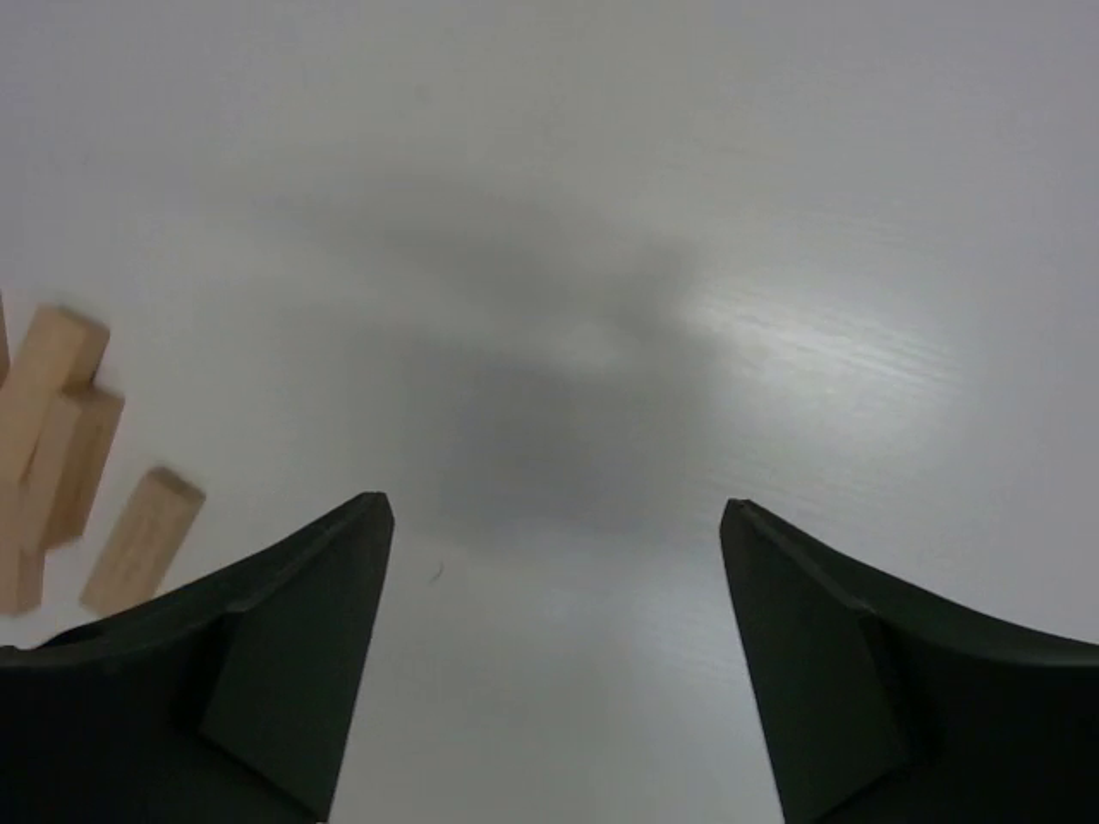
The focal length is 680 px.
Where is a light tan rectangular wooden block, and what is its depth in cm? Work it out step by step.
Location: (81, 419)
Edge pixels: (40, 551), (91, 391)
Apparent size = sqrt((91 - 40)^2 + (551 - 391)^2) = 168 px
Physical size: about 7.5 cm
Depth = focal length * physical size / apparent size = 680 * 7.5 / 168 = 30.4 cm
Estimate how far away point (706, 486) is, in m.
0.276
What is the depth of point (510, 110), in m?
0.263
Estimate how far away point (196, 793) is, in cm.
7.2
